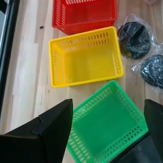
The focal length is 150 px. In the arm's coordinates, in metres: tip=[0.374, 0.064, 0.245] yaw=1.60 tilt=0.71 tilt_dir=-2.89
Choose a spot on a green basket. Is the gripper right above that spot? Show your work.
Green basket: at (106, 119)
Spot straight below the gripper: (120, 126)
Gap right in the image ≈ -0.032 m
Gap up in the image ≈ 0.015 m
Image right, in the arm's axes = (cos(yaw), sin(yaw)) = (cos(1.60), sin(1.60)) = (-0.029, 1.000)
Image up, in the arm's axes = (-sin(yaw), cos(yaw)) = (-1.000, -0.029)
Move = gap right × image right + gap up × image up = -0.032 × (-0.029, 1.000) + 0.015 × (-1.000, -0.029) = (-0.014, -0.032) m
Goal = tip + move = (0.374, 0.064) + (-0.014, -0.032) = (0.360, 0.032) m
Length of the move = √((-0.014)² + (-0.032)²) = 0.035 m
Lined up (within 0.02 m)? 0.035 ≥ 0.02, so no
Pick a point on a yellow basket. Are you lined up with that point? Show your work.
Yellow basket: at (86, 56)
Spot straight below the gripper: (120, 126)
Gap right in the image ≈ -0.074 m
Gap up in the image ≈ 0.168 m
Image right, in the arm's axes = (cos(yaw), sin(yaw)) = (cos(1.60), sin(1.60)) = (-0.029, 1.000)
Image up, in the arm's axes = (-sin(yaw), cos(yaw)) = (-1.000, -0.029)
Move = gap right × image right + gap up × image up = -0.074 × (-0.029, 1.000) + 0.168 × (-1.000, -0.029) = (-0.166, -0.079) m
Goal = tip + move = (0.374, 0.064) + (-0.166, -0.079) = (0.208, -0.015) m
Length of the move = √((-0.166)² + (-0.079)²) = 0.184 m
Lined up (within 0.02 m)? 0.184 ≥ 0.02, so no
